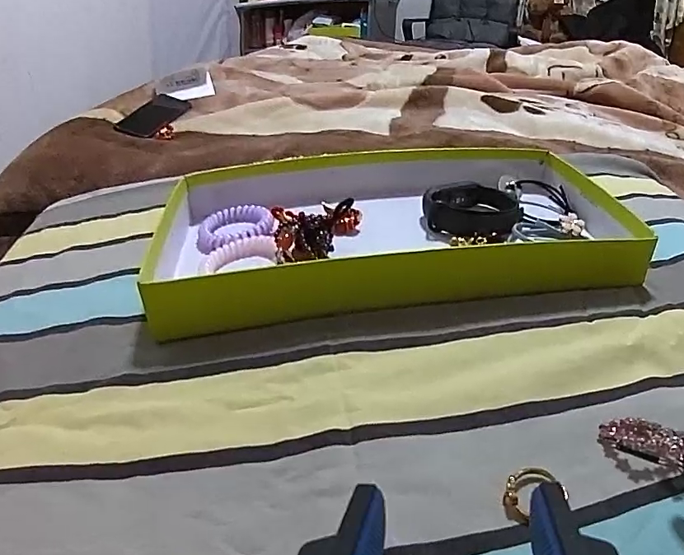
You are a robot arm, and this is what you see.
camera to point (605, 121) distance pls 844 mm
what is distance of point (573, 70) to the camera 1193 mm
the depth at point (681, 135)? 825 mm
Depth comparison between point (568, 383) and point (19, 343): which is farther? point (19, 343)
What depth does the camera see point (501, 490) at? 156 mm
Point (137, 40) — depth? 1791 mm
